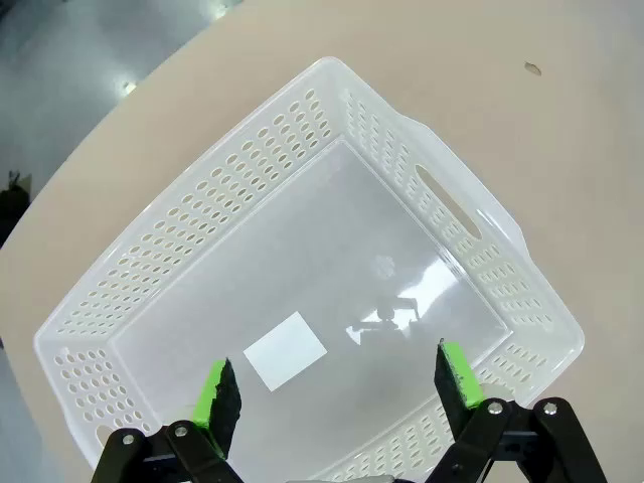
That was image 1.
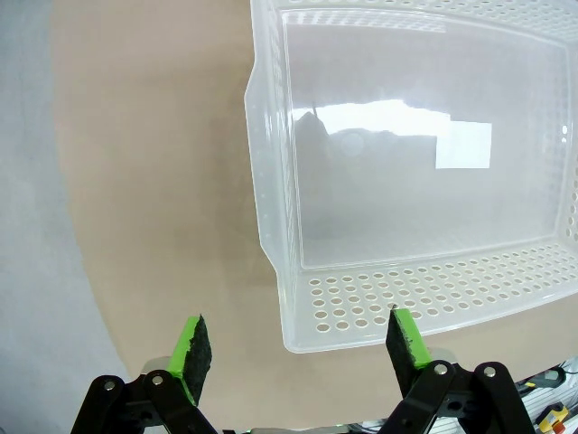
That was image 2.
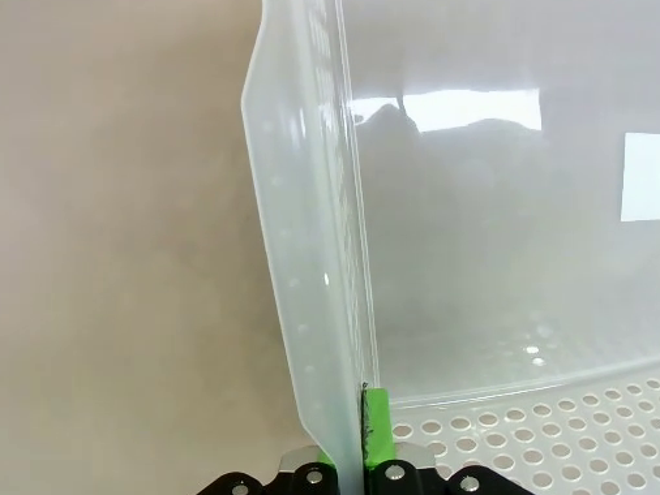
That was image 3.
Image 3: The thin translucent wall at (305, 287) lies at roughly 91 mm from the camera.
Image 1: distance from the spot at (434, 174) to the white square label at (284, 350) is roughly 152 mm
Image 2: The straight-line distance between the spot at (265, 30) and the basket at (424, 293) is 189 mm.
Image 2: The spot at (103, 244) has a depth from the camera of 236 mm.
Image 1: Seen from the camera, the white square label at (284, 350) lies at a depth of 245 mm.
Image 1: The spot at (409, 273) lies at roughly 237 mm from the camera.
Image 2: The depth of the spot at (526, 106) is 202 mm.
